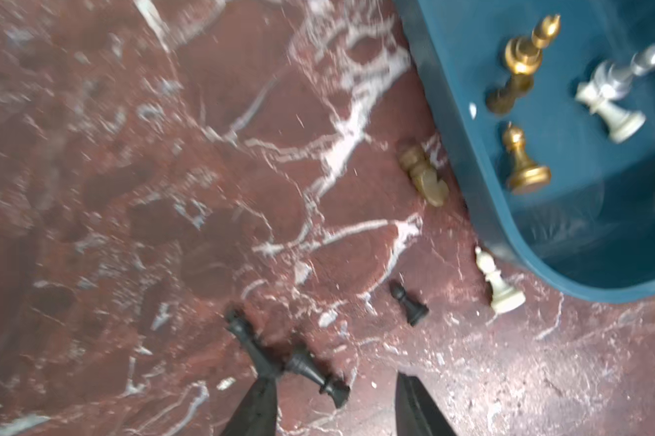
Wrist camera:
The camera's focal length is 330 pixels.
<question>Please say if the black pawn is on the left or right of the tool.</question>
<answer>Right</answer>
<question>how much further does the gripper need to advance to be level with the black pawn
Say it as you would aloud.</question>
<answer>Ten centimetres</answer>
